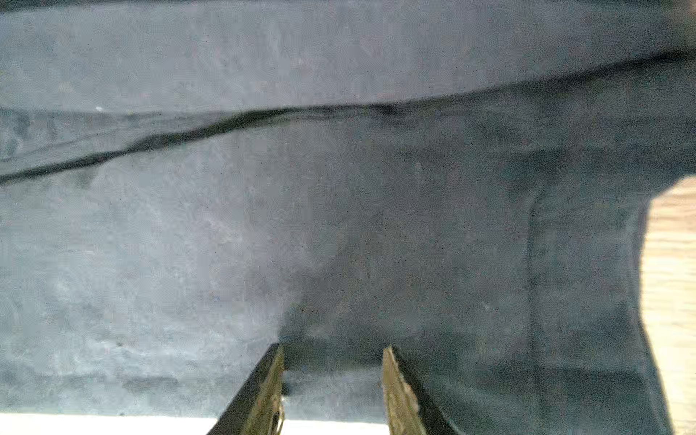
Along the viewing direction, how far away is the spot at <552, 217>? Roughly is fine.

8 centimetres.

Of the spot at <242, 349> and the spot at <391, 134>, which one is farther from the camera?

The spot at <242, 349>.

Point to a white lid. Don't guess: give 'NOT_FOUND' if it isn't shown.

NOT_FOUND

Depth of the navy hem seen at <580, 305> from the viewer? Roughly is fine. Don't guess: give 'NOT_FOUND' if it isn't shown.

8 centimetres.

